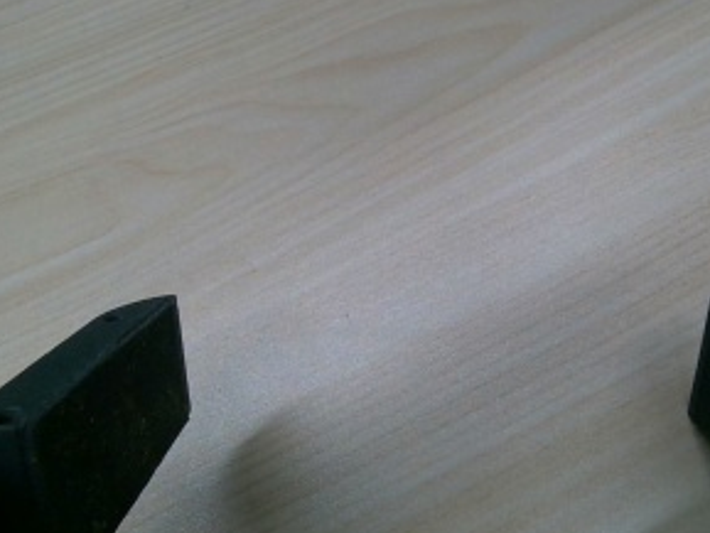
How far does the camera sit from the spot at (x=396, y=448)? 132 millimeters
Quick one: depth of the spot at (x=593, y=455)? 124 millimeters
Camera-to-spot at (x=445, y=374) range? 139 millimeters
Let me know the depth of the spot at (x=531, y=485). 124 millimeters
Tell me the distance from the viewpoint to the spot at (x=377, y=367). 142 millimeters
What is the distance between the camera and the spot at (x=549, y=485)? 123 millimeters
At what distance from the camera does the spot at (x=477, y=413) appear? 133 millimeters
